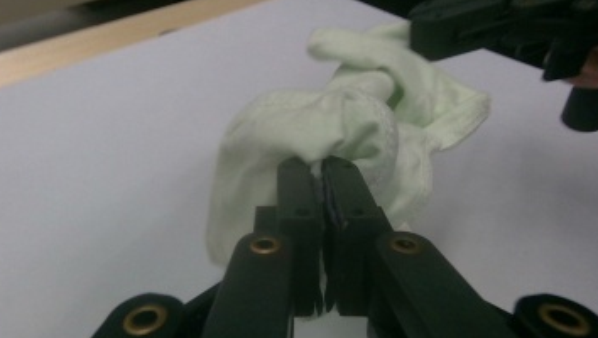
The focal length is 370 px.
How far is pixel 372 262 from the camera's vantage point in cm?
6.9

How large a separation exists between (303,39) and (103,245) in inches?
12.59

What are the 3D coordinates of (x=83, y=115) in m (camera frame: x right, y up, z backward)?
(-0.173, 0.043, -0.284)

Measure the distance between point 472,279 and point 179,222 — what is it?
0.598 feet

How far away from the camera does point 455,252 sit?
0.785 ft

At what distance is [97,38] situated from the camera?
413mm

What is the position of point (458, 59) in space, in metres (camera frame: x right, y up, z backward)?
(0.188, 0.129, -0.442)

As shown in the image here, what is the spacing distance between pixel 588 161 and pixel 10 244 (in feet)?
1.45

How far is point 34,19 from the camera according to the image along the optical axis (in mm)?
1568

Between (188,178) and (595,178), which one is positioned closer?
(188,178)

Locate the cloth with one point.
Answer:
(326, 120)

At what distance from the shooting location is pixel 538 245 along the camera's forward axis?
0.26 meters

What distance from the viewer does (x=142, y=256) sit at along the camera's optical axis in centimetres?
20.7

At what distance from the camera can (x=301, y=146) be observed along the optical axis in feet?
0.32

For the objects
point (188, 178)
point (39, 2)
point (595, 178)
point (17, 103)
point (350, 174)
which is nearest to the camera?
point (350, 174)

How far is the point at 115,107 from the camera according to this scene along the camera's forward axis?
29.7 centimetres

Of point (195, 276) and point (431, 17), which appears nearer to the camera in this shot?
point (431, 17)

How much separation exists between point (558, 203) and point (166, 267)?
28.6 centimetres
